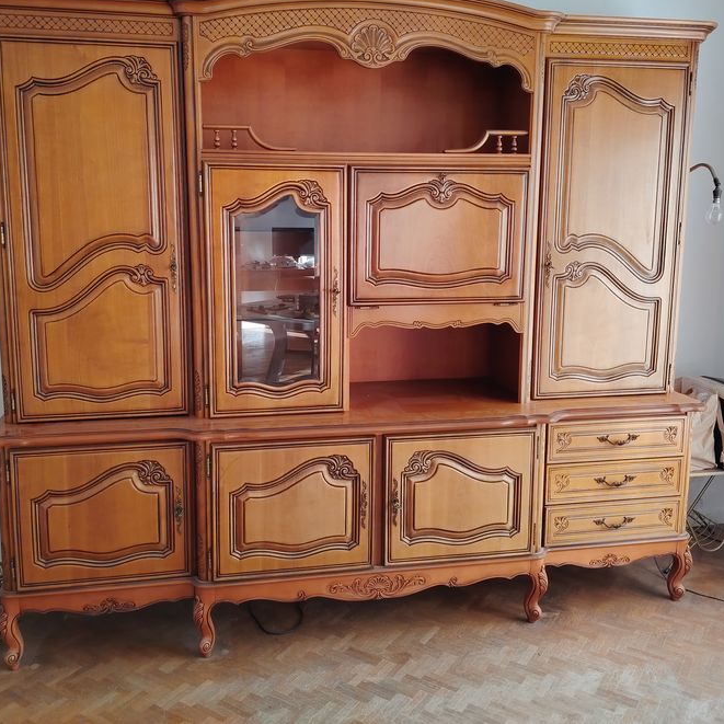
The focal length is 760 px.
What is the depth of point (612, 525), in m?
2.871
